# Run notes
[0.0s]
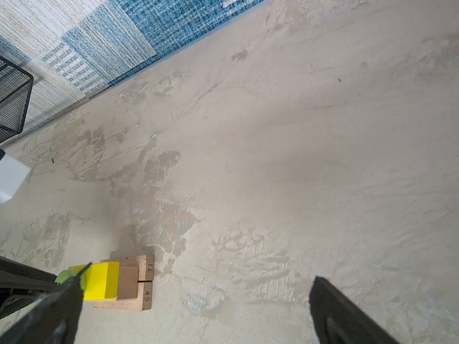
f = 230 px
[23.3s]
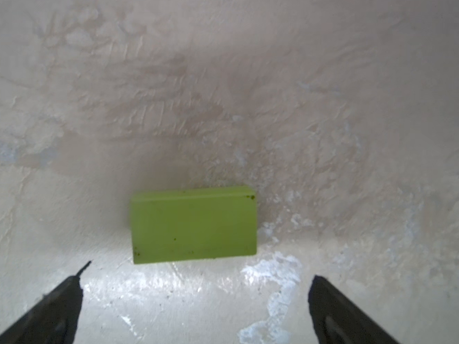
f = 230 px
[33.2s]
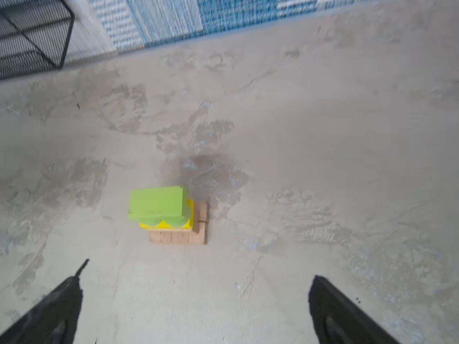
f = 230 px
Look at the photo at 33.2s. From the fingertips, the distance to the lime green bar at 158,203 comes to 0.150 m.
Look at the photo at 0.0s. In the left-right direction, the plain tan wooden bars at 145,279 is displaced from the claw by 0.053 m left.
